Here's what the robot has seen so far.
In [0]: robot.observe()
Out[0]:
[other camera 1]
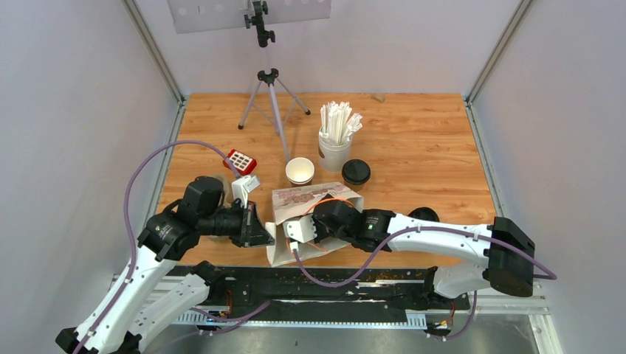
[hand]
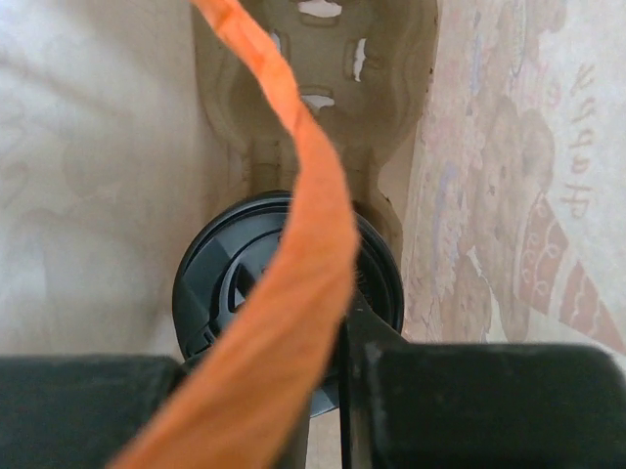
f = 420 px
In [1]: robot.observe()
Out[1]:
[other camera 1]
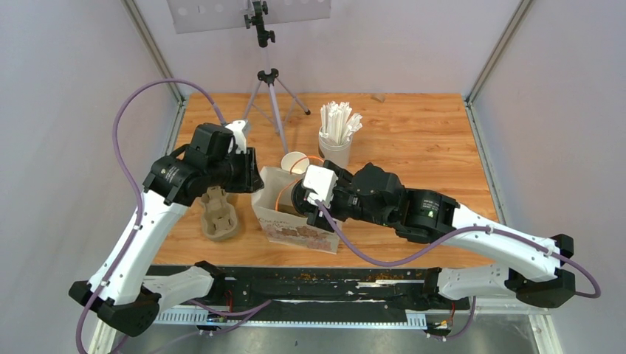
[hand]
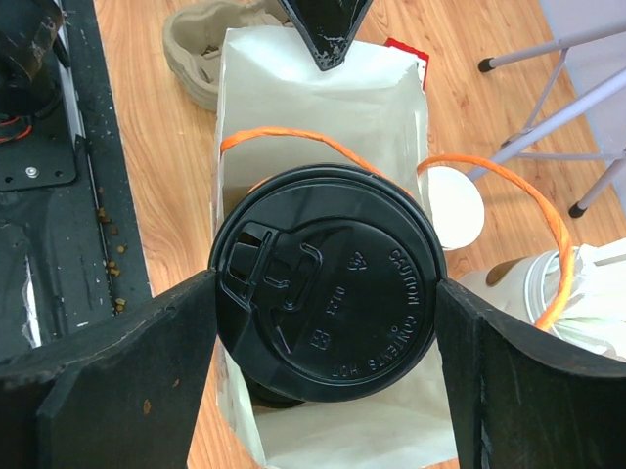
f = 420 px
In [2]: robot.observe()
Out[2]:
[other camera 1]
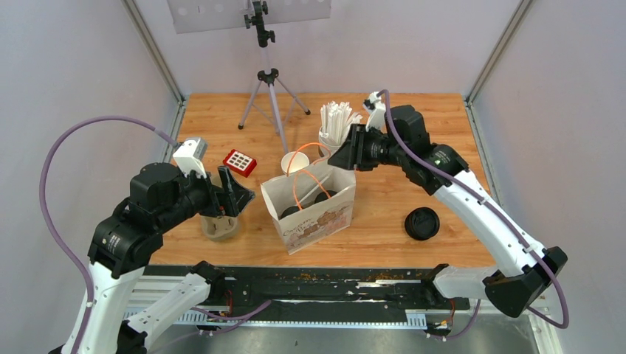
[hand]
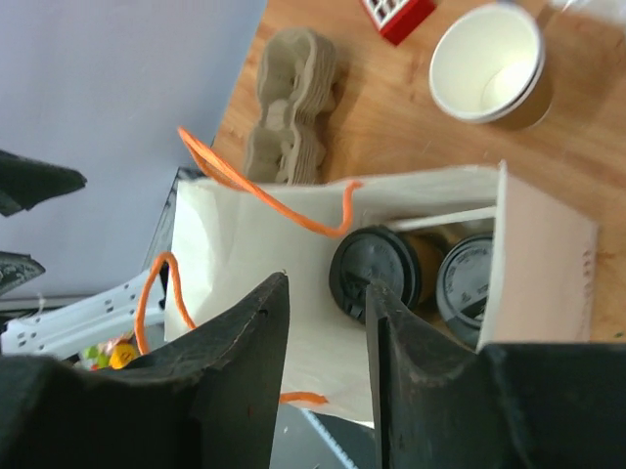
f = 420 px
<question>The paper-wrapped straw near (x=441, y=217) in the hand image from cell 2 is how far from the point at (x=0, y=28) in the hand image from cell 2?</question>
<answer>Between the point at (x=0, y=28) in the hand image from cell 2 and the paper-wrapped straw near (x=441, y=217) in the hand image from cell 2, the distance is 602 millimetres.</answer>
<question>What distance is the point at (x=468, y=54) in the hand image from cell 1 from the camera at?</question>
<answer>The z-distance from the camera to the point at (x=468, y=54) in the hand image from cell 1 is 632 millimetres.</answer>
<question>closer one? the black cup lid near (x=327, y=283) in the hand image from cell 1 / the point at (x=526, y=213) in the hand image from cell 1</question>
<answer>Weighing the black cup lid near (x=327, y=283) in the hand image from cell 1 against the point at (x=526, y=213) in the hand image from cell 1 for camera distance, the nearer is the black cup lid near (x=327, y=283) in the hand image from cell 1.</answer>
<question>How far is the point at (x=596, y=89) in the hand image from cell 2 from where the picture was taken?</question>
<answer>The estimated depth of the point at (x=596, y=89) in the hand image from cell 2 from the camera is 350 millimetres.</answer>
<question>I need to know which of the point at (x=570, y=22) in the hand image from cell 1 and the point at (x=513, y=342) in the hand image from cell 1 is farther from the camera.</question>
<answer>Comparing how far the point at (x=570, y=22) in the hand image from cell 1 and the point at (x=513, y=342) in the hand image from cell 1 are from the camera, the farther is the point at (x=570, y=22) in the hand image from cell 1.</answer>
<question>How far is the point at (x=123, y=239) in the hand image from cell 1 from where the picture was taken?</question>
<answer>Along the camera's viewing axis, the point at (x=123, y=239) in the hand image from cell 1 is 446 millimetres out.</answer>
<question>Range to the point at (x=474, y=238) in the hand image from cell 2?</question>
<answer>The point at (x=474, y=238) in the hand image from cell 2 appears at a camera distance of 303 millimetres.</answer>
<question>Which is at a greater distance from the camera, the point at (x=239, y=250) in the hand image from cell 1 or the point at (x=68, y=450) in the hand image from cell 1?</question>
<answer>In terms of distance to the camera, between the point at (x=239, y=250) in the hand image from cell 1 and the point at (x=68, y=450) in the hand image from cell 1 the larger belongs to the point at (x=239, y=250) in the hand image from cell 1.</answer>
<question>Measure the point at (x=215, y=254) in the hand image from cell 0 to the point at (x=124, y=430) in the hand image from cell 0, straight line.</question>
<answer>Taking depth into account, the point at (x=215, y=254) in the hand image from cell 0 and the point at (x=124, y=430) in the hand image from cell 0 are 126 millimetres apart.</answer>
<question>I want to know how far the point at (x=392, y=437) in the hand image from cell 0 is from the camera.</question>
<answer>The distance from the camera to the point at (x=392, y=437) in the hand image from cell 0 is 30 millimetres.</answer>
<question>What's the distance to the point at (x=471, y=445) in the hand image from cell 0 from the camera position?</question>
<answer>The distance from the camera to the point at (x=471, y=445) in the hand image from cell 0 is 29 millimetres.</answer>
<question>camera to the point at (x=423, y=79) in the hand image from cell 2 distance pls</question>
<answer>Looking through the camera, the point at (x=423, y=79) in the hand image from cell 2 is about 470 millimetres away.</answer>
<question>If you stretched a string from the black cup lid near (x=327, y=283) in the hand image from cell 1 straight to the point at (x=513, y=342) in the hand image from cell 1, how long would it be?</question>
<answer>The black cup lid near (x=327, y=283) in the hand image from cell 1 and the point at (x=513, y=342) in the hand image from cell 1 are 71 millimetres apart.</answer>
